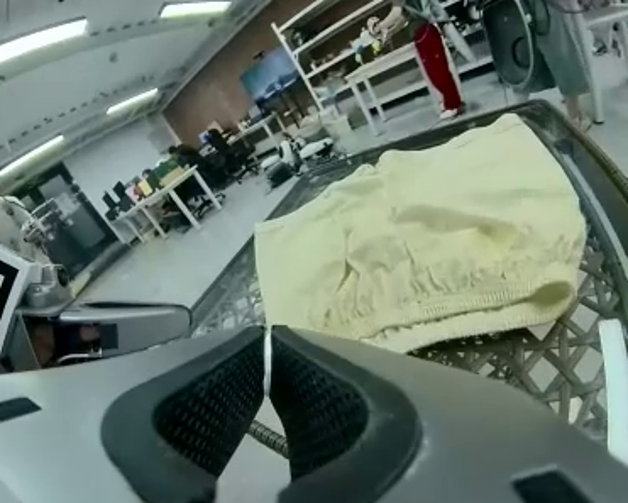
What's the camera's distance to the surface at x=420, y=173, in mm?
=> It's roughly 383 mm from the lens.
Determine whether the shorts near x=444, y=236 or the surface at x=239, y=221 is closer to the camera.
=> The shorts near x=444, y=236 is closer to the camera.
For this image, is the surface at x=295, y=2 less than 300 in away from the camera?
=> Yes
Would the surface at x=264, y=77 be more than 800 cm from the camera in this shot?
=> No
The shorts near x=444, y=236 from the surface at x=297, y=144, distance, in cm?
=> They're about 332.7 cm apart.
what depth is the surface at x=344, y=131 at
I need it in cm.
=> 339.6 cm, roughly.
